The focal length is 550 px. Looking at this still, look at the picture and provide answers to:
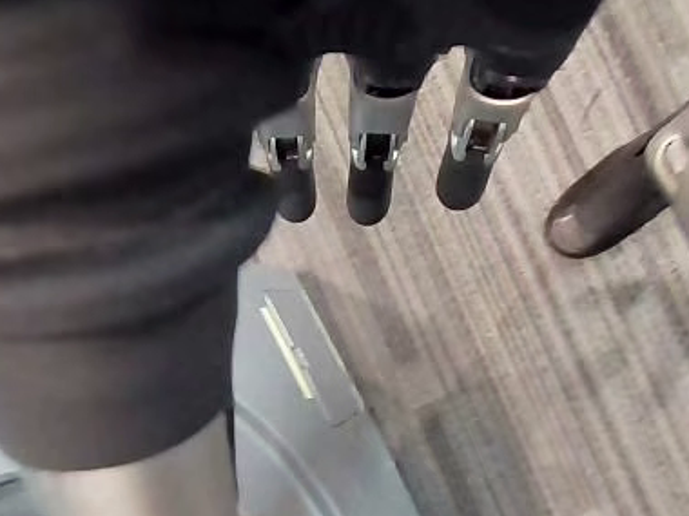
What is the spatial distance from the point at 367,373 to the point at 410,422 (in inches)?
2.78

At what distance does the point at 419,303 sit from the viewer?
59.1 cm

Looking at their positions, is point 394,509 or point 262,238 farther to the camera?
point 394,509

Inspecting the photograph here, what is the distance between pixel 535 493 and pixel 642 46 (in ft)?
1.47

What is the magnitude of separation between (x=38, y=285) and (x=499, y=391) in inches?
22.13

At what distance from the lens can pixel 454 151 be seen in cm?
15.5

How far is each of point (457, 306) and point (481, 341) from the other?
43 millimetres

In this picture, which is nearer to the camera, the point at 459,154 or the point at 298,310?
the point at 459,154

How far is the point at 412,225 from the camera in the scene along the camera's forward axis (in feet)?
1.96

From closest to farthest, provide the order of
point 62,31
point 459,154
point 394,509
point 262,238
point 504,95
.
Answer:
1. point 62,31
2. point 262,238
3. point 504,95
4. point 459,154
5. point 394,509

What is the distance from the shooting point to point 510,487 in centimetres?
55.3

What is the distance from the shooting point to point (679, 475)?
0.51 meters

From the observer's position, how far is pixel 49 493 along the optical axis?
62 mm

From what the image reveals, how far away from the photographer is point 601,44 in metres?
0.55

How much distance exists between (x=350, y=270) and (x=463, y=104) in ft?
1.58

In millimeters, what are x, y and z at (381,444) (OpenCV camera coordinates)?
(40, 205, 587)

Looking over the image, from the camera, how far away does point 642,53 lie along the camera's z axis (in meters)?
0.54

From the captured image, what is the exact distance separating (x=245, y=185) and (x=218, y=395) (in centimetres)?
2.6

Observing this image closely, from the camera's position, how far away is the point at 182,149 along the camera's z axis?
5.1cm

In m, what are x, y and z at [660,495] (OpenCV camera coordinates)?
(0.301, 0.227, 0.513)

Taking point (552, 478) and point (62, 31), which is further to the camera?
point (552, 478)

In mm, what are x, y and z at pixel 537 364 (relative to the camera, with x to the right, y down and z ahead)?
(195, 109, 552)

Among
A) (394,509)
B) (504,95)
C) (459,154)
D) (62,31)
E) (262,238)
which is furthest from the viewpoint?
(394,509)
